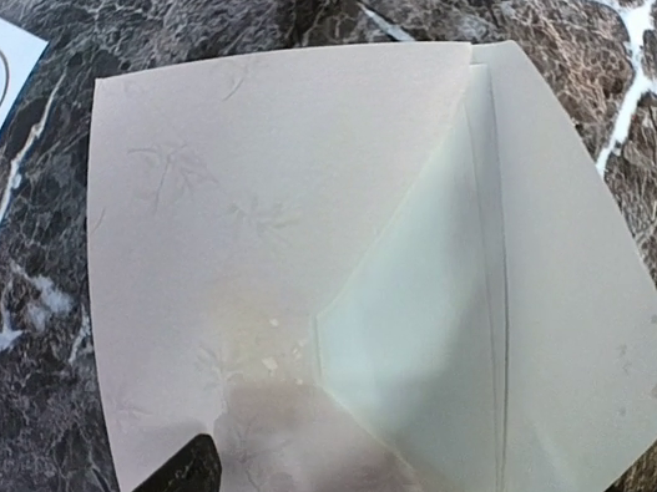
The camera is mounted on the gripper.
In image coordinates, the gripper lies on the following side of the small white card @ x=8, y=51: right.
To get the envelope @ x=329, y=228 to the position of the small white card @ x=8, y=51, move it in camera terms 0.11m to the left, 0.06m up and 0.00m back.
